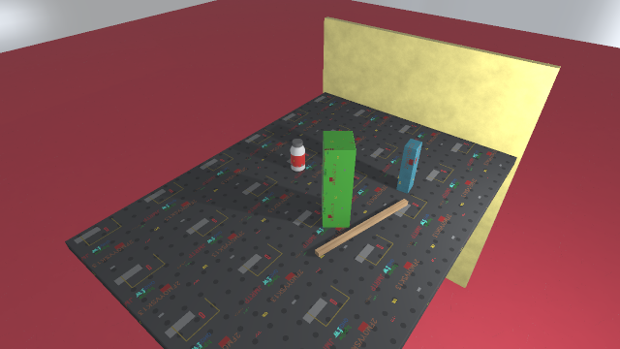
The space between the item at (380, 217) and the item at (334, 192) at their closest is 16 millimeters.
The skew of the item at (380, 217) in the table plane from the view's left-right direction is 36 degrees.
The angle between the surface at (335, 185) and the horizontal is 90 degrees.
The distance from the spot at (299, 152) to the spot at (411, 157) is 312 millimeters.
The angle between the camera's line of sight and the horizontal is 38 degrees.
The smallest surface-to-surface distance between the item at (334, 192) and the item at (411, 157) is 158 millimeters.
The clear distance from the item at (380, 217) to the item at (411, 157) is 38 millimeters.
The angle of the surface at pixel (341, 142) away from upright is 90 degrees.
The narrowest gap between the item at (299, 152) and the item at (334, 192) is 163 millimeters.
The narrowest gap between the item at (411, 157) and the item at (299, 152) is 277 millimeters.
